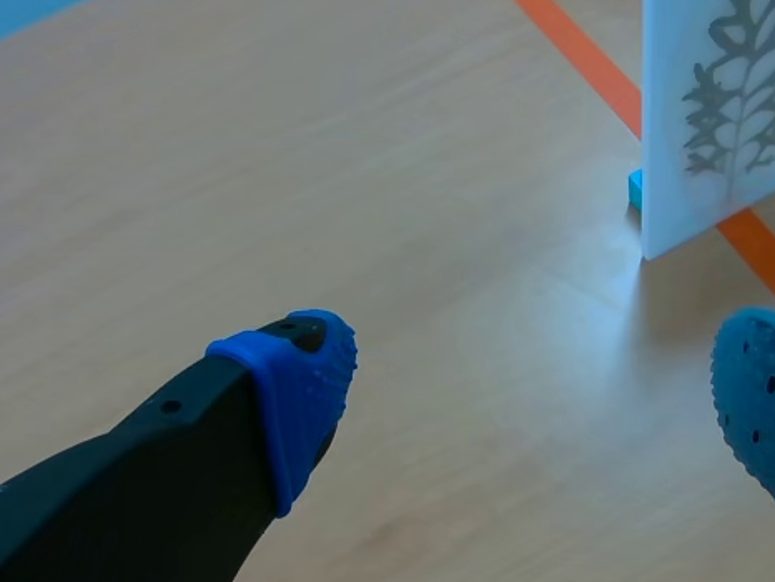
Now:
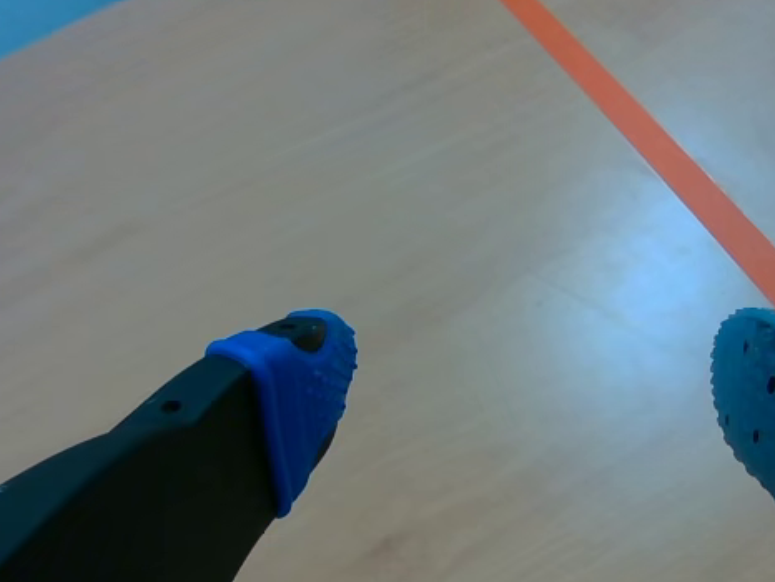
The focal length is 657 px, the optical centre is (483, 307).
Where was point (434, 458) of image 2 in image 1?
[434, 447]
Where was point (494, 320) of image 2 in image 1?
[494, 309]
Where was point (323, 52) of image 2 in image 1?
[322, 38]
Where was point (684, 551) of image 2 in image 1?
[681, 541]
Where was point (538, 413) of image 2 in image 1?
[537, 403]
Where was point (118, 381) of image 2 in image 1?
[120, 370]
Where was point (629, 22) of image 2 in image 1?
[631, 8]
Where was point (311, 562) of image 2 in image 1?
[311, 550]
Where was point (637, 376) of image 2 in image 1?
[637, 366]
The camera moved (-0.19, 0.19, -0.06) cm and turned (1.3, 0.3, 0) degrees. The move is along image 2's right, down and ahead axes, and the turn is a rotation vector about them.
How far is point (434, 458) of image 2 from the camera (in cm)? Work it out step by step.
Same point in image 1: (434, 447)
Lens distortion: small
With the camera's turn undone = (434, 447) rotated by (-1.3, -0.3, 0) degrees = (430, 463)
Shift in y = 463 - 458 = 5 px, too small to triangulate
Estimated depth: about 30.0 cm
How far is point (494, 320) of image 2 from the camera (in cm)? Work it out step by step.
Same point in image 1: (494, 309)
Lens distortion: small
With the camera's turn undone = (494, 309) rotated by (-1.3, -0.3, 0) degrees = (491, 324)
Shift in y = 324 - 320 = 4 px, too small to triangulate
Estimated depth: about 32.6 cm
